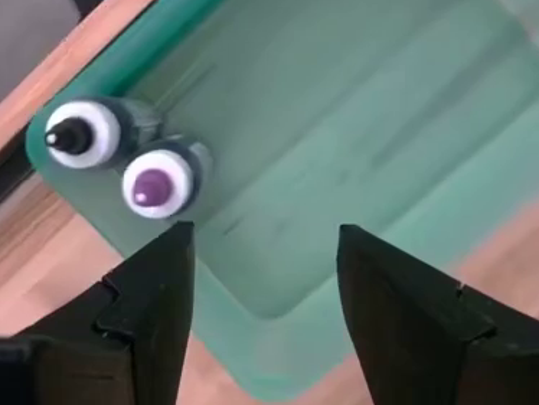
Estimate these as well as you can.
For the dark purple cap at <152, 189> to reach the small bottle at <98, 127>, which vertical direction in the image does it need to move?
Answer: Up
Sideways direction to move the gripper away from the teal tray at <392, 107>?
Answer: Left
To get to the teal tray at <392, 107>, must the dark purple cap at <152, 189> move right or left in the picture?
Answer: Right
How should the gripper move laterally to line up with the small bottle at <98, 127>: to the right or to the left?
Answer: Left
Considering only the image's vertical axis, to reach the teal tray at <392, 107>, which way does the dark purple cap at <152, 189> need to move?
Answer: Up
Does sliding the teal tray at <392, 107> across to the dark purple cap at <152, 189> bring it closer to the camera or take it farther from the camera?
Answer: Closer
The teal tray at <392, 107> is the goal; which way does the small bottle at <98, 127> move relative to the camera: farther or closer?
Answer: Farther
